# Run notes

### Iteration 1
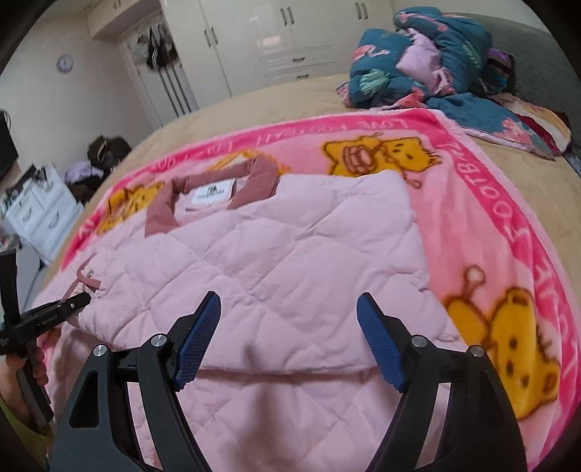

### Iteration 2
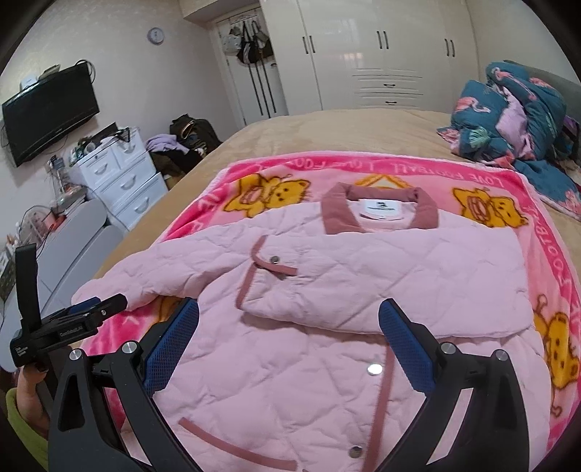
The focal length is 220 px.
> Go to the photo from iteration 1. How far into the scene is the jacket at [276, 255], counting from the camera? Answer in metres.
0.194
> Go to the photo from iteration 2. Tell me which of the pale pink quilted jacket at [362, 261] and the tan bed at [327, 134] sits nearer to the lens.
pale pink quilted jacket
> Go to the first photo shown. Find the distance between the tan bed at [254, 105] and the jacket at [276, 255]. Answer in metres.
0.960
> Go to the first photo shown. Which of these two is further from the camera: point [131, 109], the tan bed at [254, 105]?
point [131, 109]
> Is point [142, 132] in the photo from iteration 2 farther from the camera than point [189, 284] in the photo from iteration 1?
yes
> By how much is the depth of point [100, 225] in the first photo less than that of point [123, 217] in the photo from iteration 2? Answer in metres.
0.701
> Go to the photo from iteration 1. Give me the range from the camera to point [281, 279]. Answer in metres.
0.177
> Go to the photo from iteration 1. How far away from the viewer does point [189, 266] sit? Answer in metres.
0.206
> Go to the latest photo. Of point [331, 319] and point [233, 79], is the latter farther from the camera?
yes
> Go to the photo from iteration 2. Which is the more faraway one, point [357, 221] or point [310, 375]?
point [357, 221]
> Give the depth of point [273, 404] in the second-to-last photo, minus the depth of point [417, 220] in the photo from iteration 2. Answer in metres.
-0.221
